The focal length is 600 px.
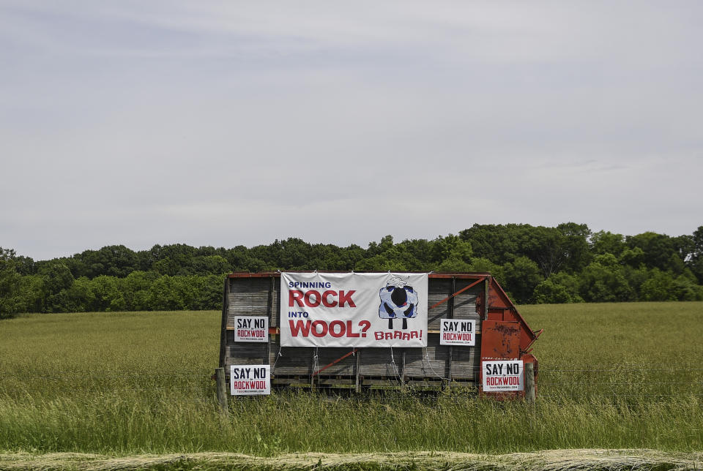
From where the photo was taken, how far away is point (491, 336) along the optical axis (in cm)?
1161

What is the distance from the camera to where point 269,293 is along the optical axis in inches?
468

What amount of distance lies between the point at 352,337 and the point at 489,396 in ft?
9.03

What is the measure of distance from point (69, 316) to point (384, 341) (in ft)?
219

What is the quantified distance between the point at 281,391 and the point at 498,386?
13.4 ft

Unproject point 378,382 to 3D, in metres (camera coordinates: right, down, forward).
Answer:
(0.51, 2.81, 11.48)

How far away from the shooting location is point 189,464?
23.3ft

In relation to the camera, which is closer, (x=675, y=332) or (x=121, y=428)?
(x=121, y=428)

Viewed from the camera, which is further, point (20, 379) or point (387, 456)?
point (20, 379)

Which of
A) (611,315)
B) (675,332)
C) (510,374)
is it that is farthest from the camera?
(611,315)

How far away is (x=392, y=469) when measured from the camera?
6.97m

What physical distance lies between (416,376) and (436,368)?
411mm

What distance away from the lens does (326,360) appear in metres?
11.6

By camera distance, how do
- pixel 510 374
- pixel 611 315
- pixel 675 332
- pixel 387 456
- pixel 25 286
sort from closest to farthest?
1. pixel 387 456
2. pixel 510 374
3. pixel 675 332
4. pixel 611 315
5. pixel 25 286

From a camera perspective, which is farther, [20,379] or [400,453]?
[20,379]

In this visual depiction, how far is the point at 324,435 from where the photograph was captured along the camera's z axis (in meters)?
8.62

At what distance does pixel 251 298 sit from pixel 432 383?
153 inches

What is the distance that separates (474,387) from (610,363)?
29.0 ft

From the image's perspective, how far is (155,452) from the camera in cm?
807

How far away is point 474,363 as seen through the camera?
11539 millimetres

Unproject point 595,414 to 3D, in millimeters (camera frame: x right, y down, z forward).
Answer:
(4009, 2939, 9883)

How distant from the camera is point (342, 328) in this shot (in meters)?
11.5

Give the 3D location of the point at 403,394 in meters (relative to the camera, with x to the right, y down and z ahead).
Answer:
(0.95, 2.93, 11.07)
